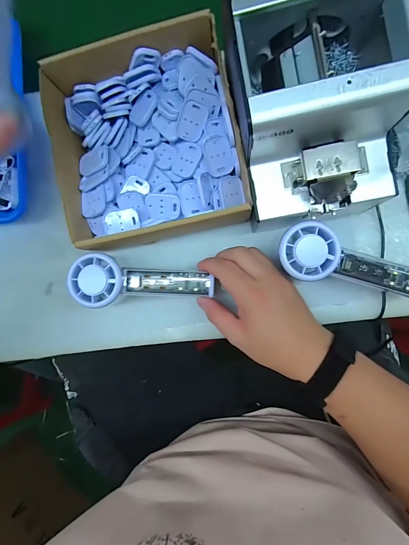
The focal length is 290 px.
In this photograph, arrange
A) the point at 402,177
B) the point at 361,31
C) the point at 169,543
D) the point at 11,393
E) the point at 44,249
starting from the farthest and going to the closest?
the point at 11,393 > the point at 44,249 > the point at 402,177 > the point at 361,31 > the point at 169,543

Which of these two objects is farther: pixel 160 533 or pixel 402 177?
pixel 402 177

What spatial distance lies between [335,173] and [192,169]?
0.154 metres

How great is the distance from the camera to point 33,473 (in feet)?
3.742

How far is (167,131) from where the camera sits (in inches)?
12.93

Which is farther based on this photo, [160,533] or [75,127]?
[75,127]

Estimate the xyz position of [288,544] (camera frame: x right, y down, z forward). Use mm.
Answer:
(61, 200, 215)

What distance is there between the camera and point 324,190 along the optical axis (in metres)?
0.265

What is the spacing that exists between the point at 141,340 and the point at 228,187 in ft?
0.680

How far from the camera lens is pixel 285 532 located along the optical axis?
0.224 meters

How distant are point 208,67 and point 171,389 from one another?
16.41 inches

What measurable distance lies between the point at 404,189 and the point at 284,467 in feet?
1.060

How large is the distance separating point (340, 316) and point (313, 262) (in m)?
0.093

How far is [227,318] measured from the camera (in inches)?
11.83

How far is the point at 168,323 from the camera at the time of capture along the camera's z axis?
0.345 metres

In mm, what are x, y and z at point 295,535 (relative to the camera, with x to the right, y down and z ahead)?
(69, 198, 220)

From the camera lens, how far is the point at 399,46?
0.704 feet

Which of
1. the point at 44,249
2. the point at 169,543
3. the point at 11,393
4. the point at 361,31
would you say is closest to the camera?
the point at 169,543

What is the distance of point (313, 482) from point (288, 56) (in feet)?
1.187

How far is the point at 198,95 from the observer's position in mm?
309

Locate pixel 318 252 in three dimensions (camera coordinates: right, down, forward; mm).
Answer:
(110, -19, 281)

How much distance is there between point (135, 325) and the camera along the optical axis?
1.164 feet

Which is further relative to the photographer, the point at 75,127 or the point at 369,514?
the point at 75,127
